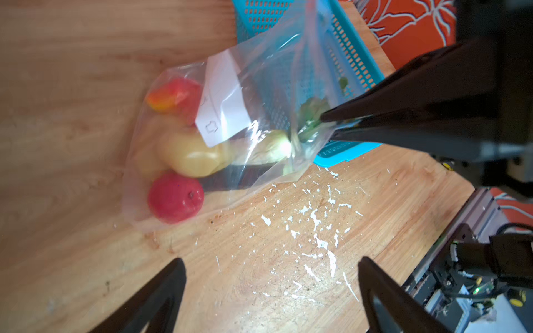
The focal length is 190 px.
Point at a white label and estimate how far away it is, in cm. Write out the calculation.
Pixel: (222, 98)
Edges: (214, 55), (225, 140)
Apparent span = √((225 - 214)² + (140 - 55)²) = 86 px
Actual span ≈ 8.1 cm
Depth = focal length × actual span / apparent span = 190 × 8.1 / 86 = 17.9 cm
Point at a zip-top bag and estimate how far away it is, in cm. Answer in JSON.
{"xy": [230, 135], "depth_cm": 19.0}
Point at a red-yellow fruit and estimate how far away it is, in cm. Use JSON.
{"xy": [173, 95], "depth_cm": 24.7}
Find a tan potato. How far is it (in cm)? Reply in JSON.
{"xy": [190, 155], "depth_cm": 20.2}
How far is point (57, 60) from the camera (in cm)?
28.3
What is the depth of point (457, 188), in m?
0.533
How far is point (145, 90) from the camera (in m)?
0.315
